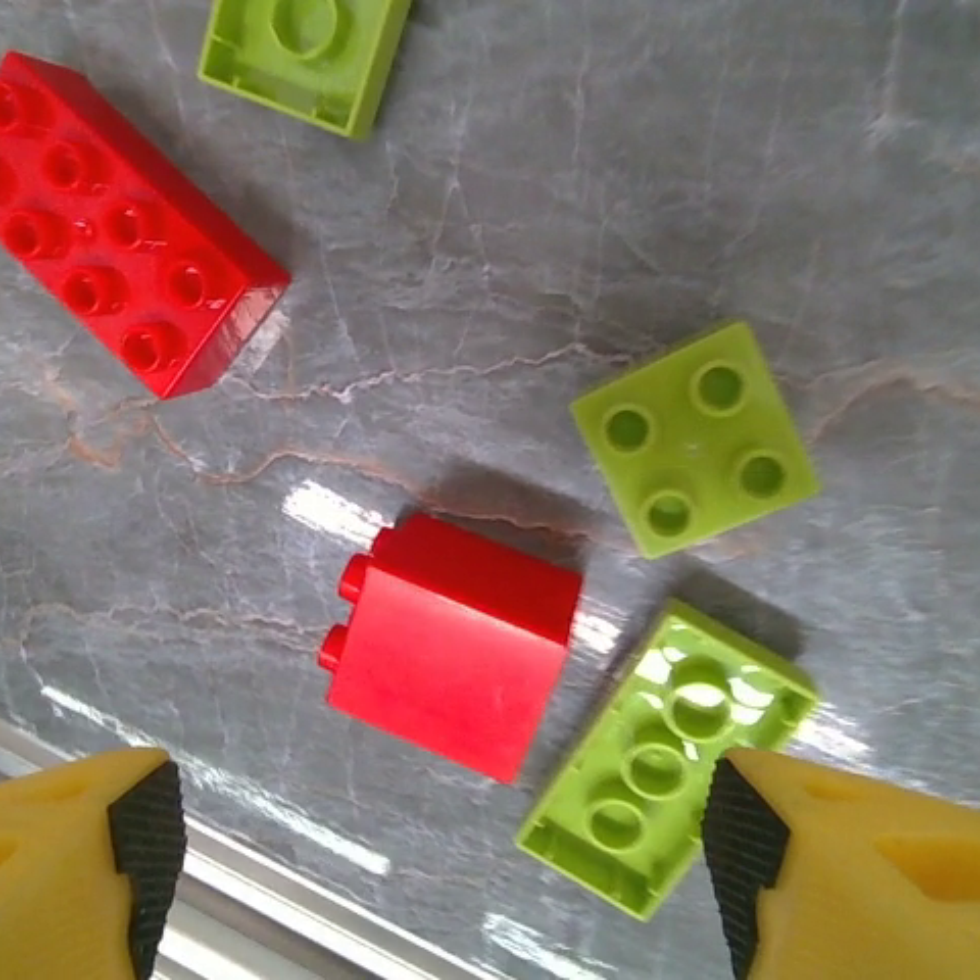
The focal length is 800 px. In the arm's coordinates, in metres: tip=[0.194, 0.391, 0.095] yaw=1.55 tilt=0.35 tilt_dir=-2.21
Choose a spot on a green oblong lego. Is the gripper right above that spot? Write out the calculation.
Green oblong lego: at (615, 821)
Going straight down, the gripper lands at: (521, 617)
Gap right in the image: about 0.018 m
Gap up in the image: about -0.054 m
Image right, in the arm's axes = (cos(yaw), sin(yaw)) = (cos(1.55), sin(1.55)) = (0.021, 1.000)
Image up, in the arm's axes = (-sin(yaw), cos(yaw)) = (-1.000, 0.021)
Move = gap right * image right + gap up * image up = 0.018 * (0.021, 1.000) + (-0.054) * (-1.000, 0.021) = (0.054, 0.017) m
New position = tip + move = (0.194, 0.391) + (0.054, 0.017) = (0.248, 0.408) m
Distance to move = sqrt(0.054^2 + 0.017^2) = 0.057 m
Lined up (within 0.02 m)? 0.057 >= 0.02, so no
